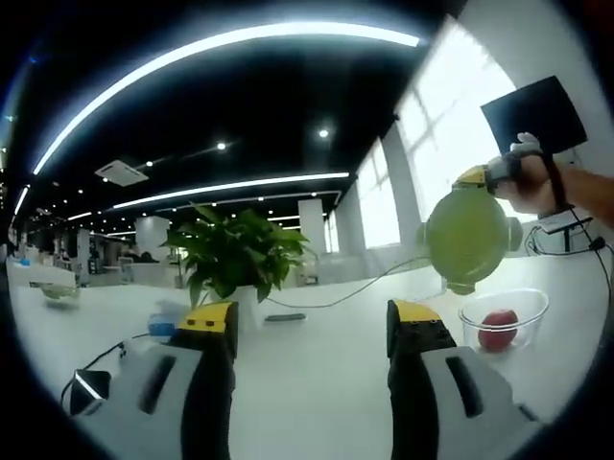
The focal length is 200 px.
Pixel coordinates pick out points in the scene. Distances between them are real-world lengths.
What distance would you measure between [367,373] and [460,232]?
0.867 feet

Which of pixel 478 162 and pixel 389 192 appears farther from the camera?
pixel 389 192

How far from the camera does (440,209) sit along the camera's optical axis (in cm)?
30.6

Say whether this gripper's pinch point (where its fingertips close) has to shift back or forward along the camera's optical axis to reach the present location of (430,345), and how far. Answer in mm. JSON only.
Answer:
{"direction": "back", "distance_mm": 63}

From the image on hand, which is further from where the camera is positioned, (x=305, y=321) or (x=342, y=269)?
(x=342, y=269)

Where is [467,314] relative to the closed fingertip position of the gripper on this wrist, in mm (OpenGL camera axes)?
(242, -96, -98)

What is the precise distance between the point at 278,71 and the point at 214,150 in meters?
1.891

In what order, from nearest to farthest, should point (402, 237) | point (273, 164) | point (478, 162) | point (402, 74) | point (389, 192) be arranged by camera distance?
point (478, 162) → point (402, 74) → point (402, 237) → point (389, 192) → point (273, 164)

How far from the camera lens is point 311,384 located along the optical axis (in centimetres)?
21.5

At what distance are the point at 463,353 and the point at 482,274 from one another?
0.927ft

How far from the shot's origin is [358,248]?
15.999ft

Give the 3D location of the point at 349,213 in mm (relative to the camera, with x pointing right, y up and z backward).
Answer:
(975, 210, -5460)

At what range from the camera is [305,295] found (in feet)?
2.931

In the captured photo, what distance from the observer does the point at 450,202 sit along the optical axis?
0.293 meters

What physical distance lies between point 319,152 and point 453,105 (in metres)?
2.634

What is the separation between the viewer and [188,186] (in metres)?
3.966

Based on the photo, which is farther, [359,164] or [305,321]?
[359,164]

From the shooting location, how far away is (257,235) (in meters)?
0.440

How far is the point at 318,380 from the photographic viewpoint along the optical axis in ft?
0.734

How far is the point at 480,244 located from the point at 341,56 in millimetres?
2427

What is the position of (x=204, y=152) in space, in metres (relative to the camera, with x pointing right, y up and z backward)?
(-1.947, 1.217, -3.110)

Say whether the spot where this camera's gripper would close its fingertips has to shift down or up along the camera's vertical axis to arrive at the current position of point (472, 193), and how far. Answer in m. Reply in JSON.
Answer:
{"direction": "up", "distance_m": 0.097}

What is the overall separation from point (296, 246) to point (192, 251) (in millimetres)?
262

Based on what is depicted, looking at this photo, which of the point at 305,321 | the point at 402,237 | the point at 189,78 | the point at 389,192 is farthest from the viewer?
the point at 389,192

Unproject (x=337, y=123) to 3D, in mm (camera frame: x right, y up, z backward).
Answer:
(370, 1546, -2936)

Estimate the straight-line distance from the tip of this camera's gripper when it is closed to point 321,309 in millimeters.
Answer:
559

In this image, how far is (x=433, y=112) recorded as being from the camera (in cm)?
168.7
